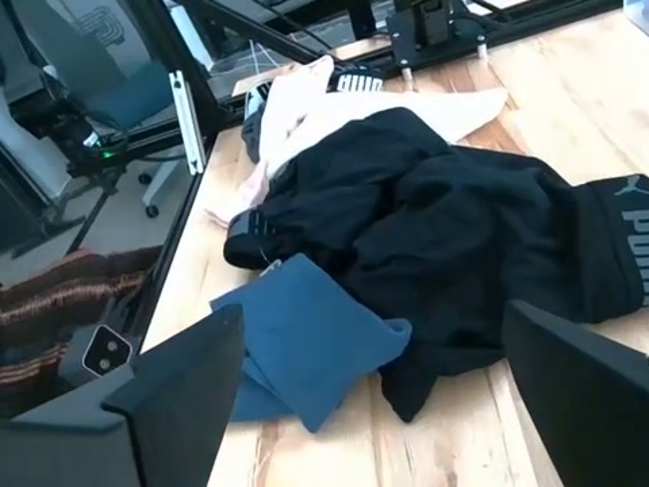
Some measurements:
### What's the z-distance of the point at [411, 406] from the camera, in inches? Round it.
Around 11 inches

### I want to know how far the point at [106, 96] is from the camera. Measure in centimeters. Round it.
Around 233 centimeters

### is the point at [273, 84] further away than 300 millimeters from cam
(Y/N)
Y

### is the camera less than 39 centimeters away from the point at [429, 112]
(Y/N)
N

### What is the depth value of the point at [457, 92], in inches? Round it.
Around 22 inches

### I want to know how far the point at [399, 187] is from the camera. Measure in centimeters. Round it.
Around 34 centimeters

